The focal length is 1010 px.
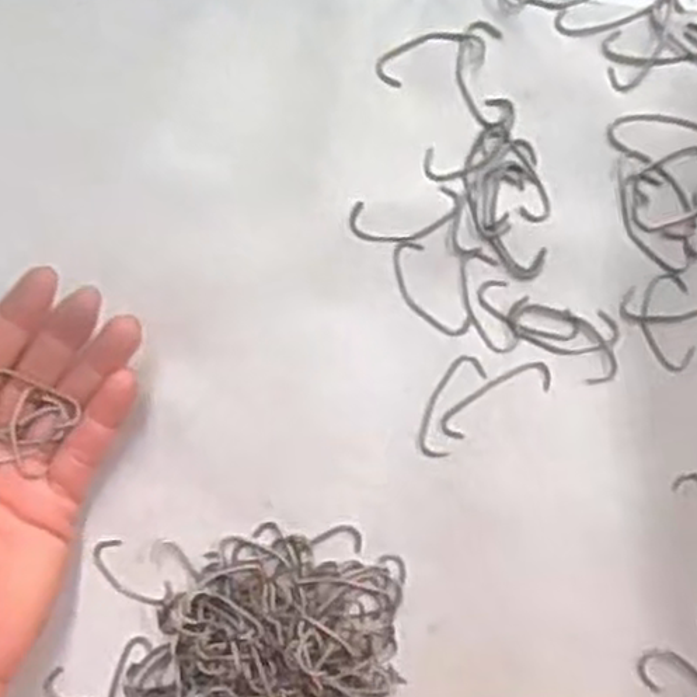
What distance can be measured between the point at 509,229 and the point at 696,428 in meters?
0.092

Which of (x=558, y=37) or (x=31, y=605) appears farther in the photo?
(x=558, y=37)

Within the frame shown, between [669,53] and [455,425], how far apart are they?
150 millimetres

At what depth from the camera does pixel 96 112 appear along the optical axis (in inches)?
14.82

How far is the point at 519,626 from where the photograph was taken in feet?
1.156

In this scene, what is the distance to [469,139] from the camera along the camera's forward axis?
0.362 meters

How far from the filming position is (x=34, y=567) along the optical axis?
0.335 meters

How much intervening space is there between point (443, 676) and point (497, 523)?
5.5 centimetres

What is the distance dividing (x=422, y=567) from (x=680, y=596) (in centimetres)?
8.6

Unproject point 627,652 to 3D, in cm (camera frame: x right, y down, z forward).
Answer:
(9.4, 10.3, 34.9)

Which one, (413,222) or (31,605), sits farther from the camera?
(413,222)

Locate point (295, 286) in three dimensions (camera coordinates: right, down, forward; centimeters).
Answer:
(-1.9, -2.2, 36.2)

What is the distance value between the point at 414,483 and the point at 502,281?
0.077 m

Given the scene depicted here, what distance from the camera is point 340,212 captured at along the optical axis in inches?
14.29

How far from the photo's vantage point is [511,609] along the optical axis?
0.353 meters

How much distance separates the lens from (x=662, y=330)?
0.353 meters

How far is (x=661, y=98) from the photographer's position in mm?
358

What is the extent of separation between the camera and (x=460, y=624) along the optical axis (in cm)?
35.3

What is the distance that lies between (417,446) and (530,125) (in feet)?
0.394

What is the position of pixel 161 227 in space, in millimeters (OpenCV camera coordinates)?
(-69, -45, 370)

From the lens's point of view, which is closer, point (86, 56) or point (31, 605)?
point (31, 605)
